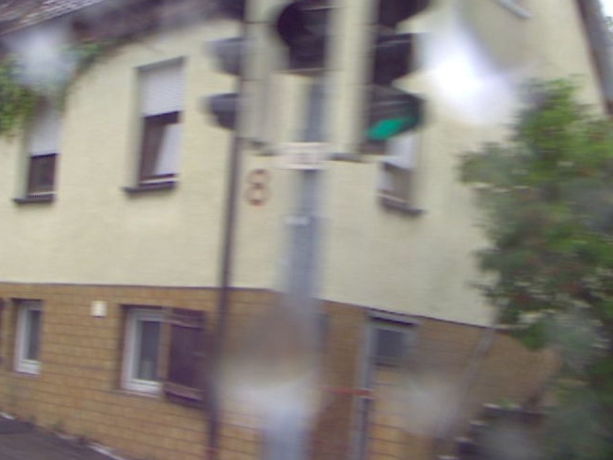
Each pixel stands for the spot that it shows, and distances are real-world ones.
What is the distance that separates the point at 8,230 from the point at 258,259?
4.08m

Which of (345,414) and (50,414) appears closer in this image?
(345,414)

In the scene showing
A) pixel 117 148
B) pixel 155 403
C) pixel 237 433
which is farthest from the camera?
pixel 117 148

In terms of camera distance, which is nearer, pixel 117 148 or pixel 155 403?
pixel 155 403

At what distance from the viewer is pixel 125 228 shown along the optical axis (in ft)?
29.9

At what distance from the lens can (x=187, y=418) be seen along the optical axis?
8.14 m

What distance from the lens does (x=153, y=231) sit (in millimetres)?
8828

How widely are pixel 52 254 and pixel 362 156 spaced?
623 centimetres

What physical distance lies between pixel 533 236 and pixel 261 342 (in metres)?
2.29

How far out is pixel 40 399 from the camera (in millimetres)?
9672

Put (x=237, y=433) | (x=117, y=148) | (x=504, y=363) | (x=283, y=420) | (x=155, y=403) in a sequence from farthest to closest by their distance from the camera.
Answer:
(x=504, y=363)
(x=117, y=148)
(x=155, y=403)
(x=237, y=433)
(x=283, y=420)

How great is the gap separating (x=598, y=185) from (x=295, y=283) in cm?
337

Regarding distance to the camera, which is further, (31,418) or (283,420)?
(31,418)

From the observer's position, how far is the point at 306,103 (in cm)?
453

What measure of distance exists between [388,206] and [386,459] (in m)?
2.81

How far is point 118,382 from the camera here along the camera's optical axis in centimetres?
900

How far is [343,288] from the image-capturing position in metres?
8.52

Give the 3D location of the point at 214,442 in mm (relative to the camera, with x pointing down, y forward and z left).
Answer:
(1754, 7824, 801)

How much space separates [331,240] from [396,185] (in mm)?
1505

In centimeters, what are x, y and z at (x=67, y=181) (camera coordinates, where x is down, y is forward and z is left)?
(-50, 989, 259)

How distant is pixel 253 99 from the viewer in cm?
451

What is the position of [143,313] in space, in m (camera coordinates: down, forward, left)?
(0.78, 9.06, 1.62)

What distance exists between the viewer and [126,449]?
339 inches
